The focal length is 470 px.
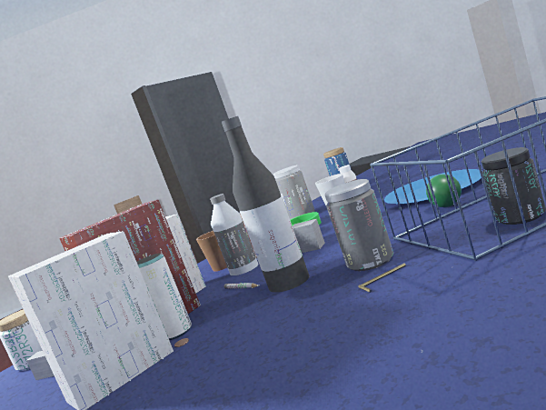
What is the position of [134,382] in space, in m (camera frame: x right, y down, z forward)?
(-0.193, 0.245, 0.646)

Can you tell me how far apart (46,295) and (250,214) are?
0.322 metres

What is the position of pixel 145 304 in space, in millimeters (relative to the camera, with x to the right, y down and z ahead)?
(-186, 145, 681)

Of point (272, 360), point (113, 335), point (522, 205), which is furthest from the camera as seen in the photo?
point (522, 205)

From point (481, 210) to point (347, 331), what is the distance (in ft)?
1.359

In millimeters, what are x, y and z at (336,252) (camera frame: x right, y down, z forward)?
(122, 91, 897)

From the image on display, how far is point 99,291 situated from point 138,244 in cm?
16.3

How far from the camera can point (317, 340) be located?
578 millimetres

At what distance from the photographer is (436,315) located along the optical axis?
1.757 ft

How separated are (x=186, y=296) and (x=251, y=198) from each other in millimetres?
232

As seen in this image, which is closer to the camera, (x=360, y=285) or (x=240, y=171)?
(x=360, y=285)

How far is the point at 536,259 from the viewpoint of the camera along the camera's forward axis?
584 mm

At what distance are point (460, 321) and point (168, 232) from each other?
0.521 meters

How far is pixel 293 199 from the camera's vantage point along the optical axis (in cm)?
127.3

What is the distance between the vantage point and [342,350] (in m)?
0.534

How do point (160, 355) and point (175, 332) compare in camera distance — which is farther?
point (175, 332)

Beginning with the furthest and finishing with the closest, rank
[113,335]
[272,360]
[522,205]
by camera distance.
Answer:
[522,205] > [113,335] > [272,360]

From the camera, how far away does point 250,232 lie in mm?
787

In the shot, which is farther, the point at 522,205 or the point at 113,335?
the point at 522,205

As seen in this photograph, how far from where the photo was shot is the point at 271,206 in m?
0.767

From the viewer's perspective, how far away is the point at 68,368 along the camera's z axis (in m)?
0.606

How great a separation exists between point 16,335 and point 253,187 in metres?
0.512

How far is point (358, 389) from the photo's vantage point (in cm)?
45.2
